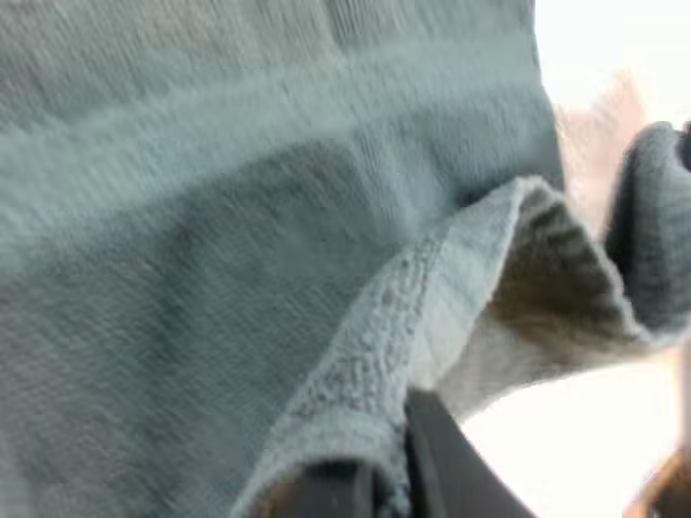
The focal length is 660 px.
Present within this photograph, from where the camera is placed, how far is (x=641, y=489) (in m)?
0.478

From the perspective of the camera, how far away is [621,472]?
446 millimetres

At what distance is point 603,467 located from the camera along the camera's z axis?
420 mm

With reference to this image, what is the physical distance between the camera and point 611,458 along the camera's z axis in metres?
0.429

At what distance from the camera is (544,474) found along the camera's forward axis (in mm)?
351

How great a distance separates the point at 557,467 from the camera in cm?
36.4
